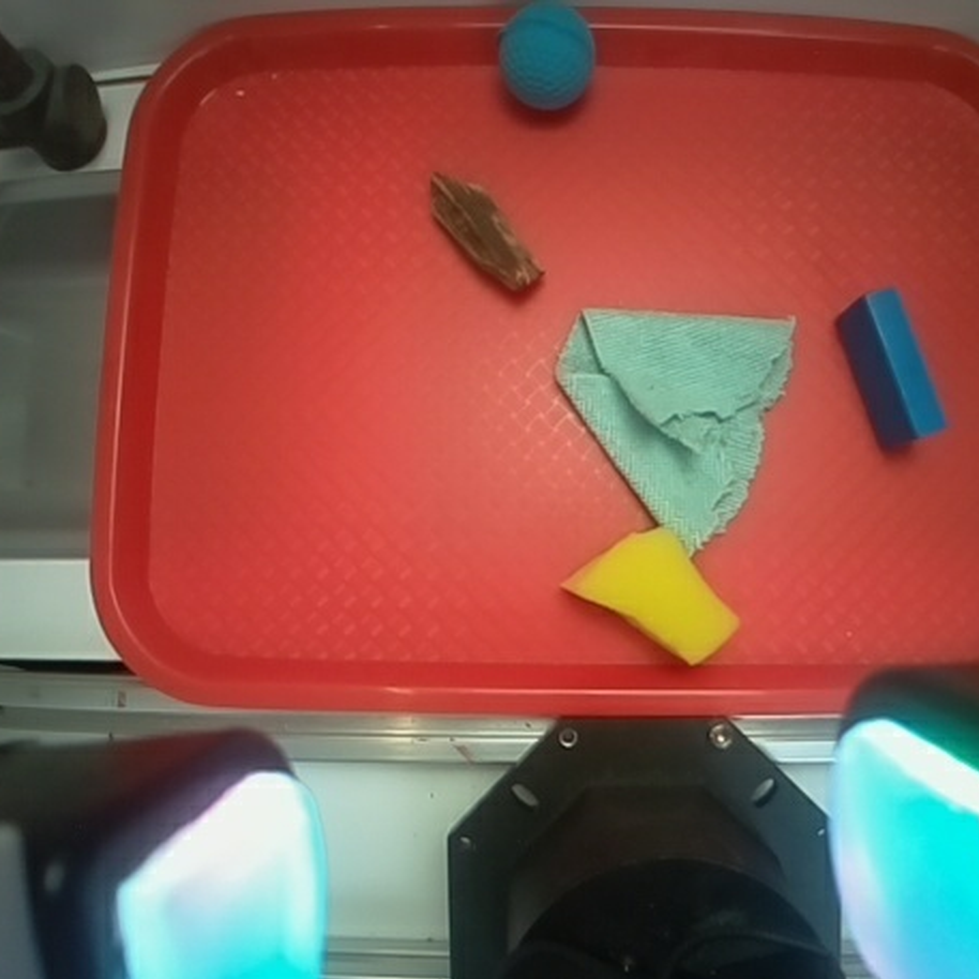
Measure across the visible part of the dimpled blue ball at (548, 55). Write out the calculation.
Physical size ≈ 3.9 cm
Edge pixels: (500, 55), (594, 55)
Size in pixels = 594 − 500 = 94 px
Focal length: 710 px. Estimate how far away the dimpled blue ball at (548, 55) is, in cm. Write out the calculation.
Distance = focal length × physical size ÷ size in pixels = 710 × 3.9 ÷ 94 = 29.5 cm
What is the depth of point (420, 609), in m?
0.289
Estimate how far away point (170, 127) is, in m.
0.297
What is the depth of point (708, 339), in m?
0.285
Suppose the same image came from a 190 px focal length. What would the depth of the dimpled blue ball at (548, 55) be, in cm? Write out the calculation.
Distance = focal length × physical size ÷ size in pixels = 190 × 3.9 ÷ 94 = 7.9 cm
